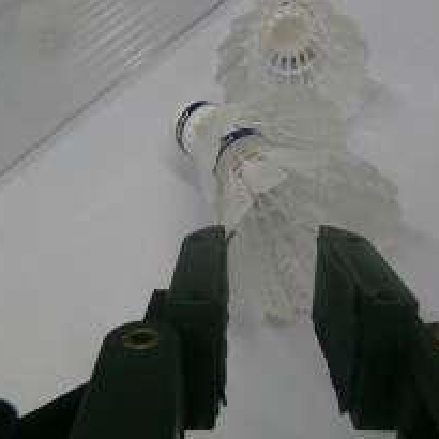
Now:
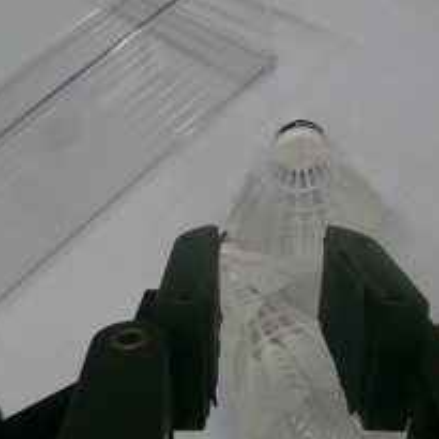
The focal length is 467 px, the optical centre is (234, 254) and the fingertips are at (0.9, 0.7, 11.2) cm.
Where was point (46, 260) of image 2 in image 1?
[34, 148]
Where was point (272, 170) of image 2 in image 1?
[261, 49]
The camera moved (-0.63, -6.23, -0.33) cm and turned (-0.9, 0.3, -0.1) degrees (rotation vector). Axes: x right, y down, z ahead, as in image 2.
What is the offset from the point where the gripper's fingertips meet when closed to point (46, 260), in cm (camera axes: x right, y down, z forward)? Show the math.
Match in image 1: (34, 148)
Lens distortion: small
Corrected for the turn = (34, 148) rotated by (0.9, -0.3, 0.1) degrees = (31, 140)
Parallax in y = 140 - 260 = -120 px
Pixels from centre = 140 - 254 = -114 px
Depth = (focal length · move down - pixels from centre · move ahead) / parallax = (467 · (-6.23) - (-114) · (-0.33)) / (-120) = (-2909.41 - 37.62) / (-120) = -2947.03 / (-120) = 24.6 cm
Right of the camera = (x - centre x) · depth / focal length = (46 - 234) · 24.6 / 467 = -9.9 cm
Down from the camera = (y - centre y) · depth / focal length = (260 - 254) · 24.6 / 467 = 0.3 cm
From the fingertips = (right, down, depth) - fingertips = (-9.9, 0.3, 24.6) - (0.9, 0.7, 11.2) = (-10.8, -0.4, 13.4) cm
Would closing now pinch that exact spot? no
